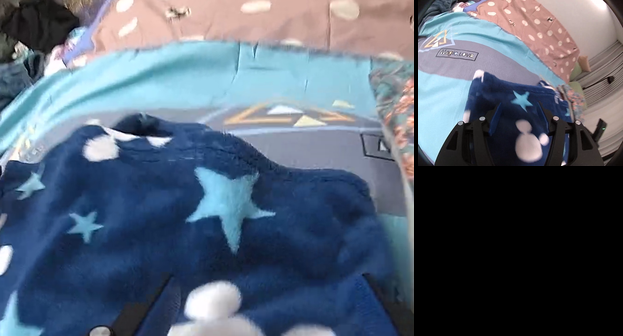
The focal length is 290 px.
Q: What's the depth to the garment at pixel (171, 195)?
A: That's 173 millimetres.
Q: does point (319, 205) sit further than 100 millimetres away from the lens
A: yep
Q: If I'm looking through this camera, how far away is point (123, 127)?
A: 257 millimetres.
Q: Estimate the distance between the camera and point (211, 259).
A: Maybe 143 millimetres.
Q: Need depth of point (248, 297) from the camera.
A: 127 millimetres.
